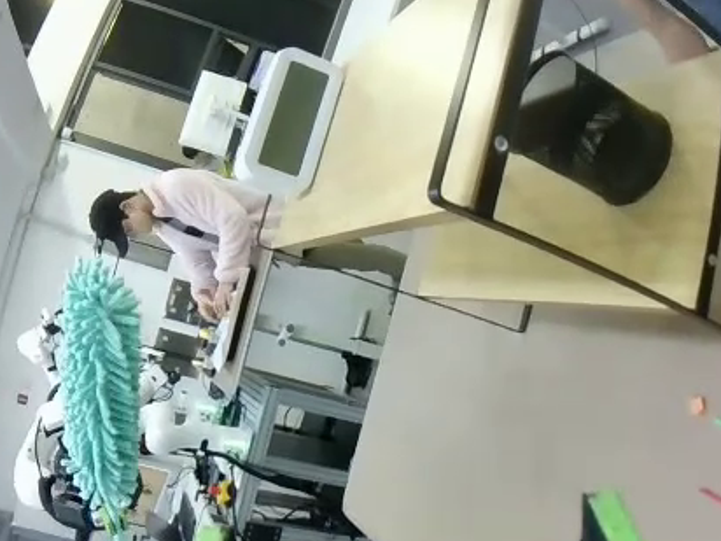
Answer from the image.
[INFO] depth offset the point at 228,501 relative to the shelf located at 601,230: 1793 mm.
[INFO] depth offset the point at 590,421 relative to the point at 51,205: -4717 mm.
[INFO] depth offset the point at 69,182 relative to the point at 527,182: 4814 mm.
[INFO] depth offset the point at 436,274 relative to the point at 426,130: 326 mm.
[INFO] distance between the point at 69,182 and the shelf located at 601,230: 5766 mm.
